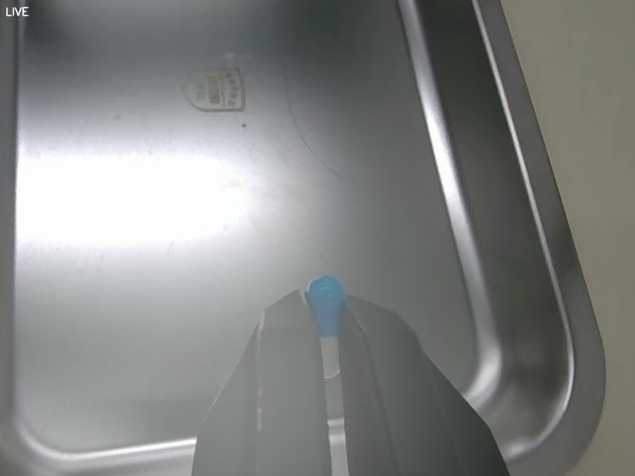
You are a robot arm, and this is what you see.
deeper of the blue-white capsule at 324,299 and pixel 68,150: pixel 68,150
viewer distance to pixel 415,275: 19.1 cm
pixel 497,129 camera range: 19.4 cm
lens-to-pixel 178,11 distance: 21.1 cm
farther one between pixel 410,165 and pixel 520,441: pixel 410,165
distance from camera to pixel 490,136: 19.7 cm
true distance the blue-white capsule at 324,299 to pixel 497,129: 12.7 cm
